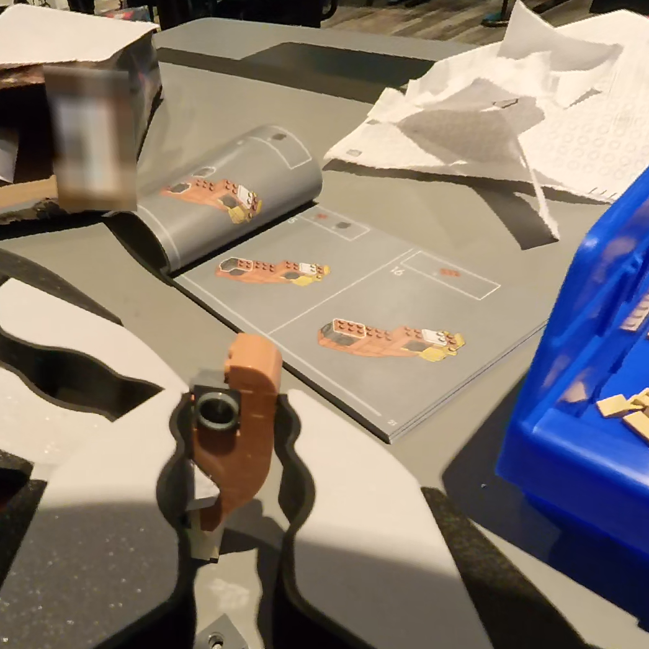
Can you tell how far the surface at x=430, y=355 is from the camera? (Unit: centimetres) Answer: The depth is 25.8 centimetres.
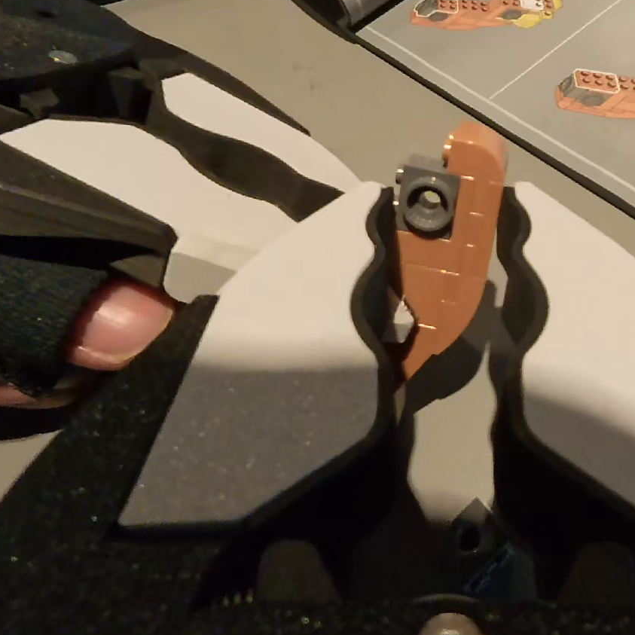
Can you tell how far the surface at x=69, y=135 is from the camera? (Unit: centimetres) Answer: The depth is 13.9 centimetres.
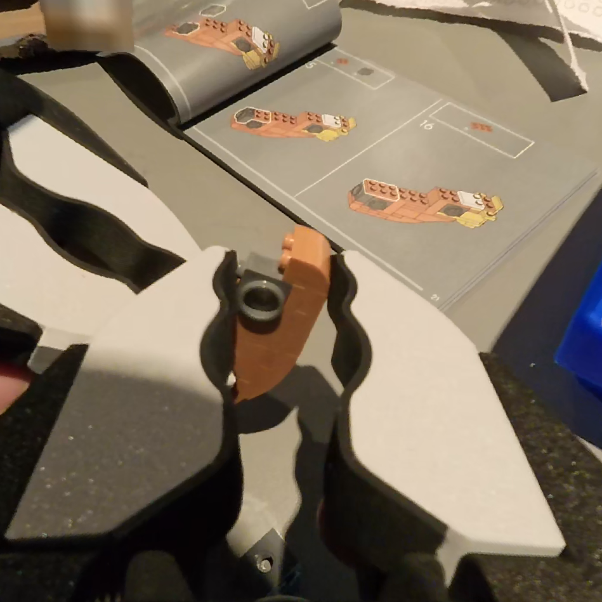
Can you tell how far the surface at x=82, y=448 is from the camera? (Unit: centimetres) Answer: The depth is 7.3 centimetres.
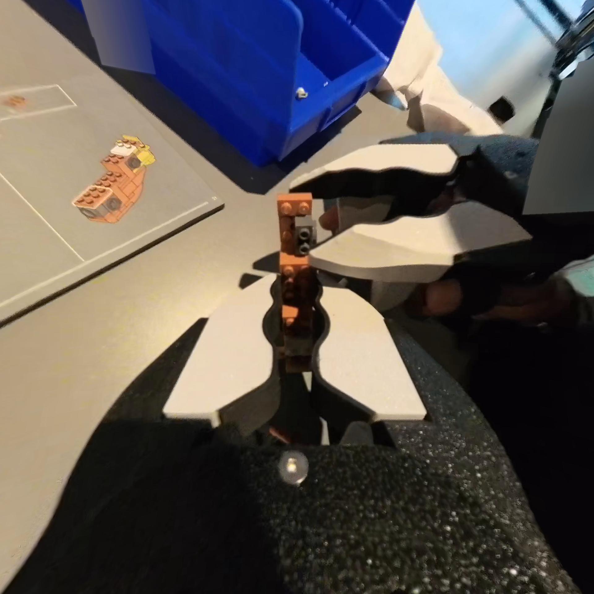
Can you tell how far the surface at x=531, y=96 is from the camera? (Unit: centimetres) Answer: The depth is 79.1 centimetres.
